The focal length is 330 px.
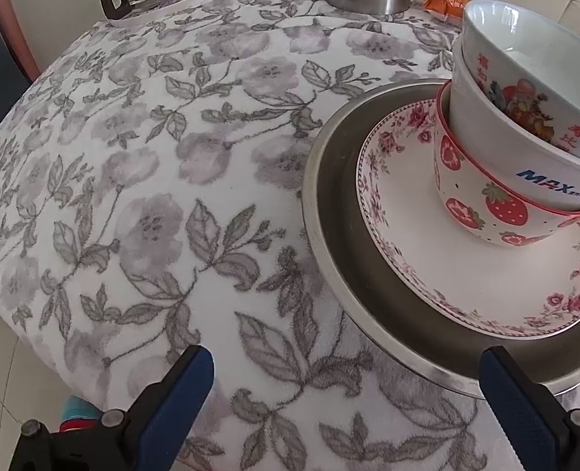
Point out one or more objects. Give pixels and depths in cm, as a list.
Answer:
- wide stainless-steel round tray (339, 230): 16.6 cm
- floral-patterned fleece tabletop (141, 187): 26.8 cm

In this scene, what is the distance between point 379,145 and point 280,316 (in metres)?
0.127

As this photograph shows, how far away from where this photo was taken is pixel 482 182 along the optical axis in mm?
131

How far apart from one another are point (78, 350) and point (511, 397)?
0.273 metres

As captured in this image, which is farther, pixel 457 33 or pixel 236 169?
pixel 457 33

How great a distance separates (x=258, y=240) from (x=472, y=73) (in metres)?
0.171

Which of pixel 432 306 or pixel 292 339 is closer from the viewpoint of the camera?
pixel 432 306

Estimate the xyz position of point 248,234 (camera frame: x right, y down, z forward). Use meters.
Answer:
(-0.030, -0.001, 0.236)

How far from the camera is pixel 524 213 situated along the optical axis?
0.125 m

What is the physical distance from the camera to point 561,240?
6.61 inches

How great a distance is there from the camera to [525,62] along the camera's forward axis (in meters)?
0.130

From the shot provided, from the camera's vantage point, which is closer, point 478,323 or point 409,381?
point 478,323

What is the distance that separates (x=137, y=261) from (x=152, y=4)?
49.6 centimetres

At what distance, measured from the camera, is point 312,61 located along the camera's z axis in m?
0.323

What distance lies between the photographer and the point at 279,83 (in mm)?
309

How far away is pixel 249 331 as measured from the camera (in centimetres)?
20.5

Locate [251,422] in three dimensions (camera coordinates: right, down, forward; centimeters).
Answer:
(-2.7, 11.3, 17.8)

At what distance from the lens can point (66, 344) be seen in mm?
212
